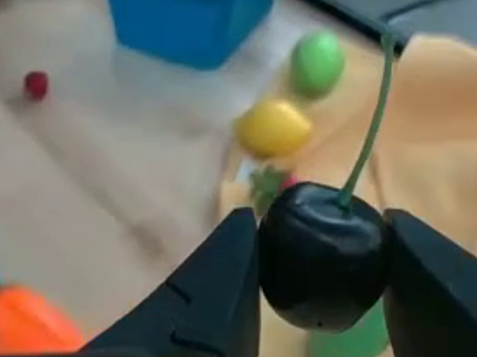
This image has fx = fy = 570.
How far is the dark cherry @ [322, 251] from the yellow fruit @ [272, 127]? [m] 0.333
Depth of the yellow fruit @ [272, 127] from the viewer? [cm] 42.6
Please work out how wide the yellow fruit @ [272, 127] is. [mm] 48
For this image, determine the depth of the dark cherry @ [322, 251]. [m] 0.094
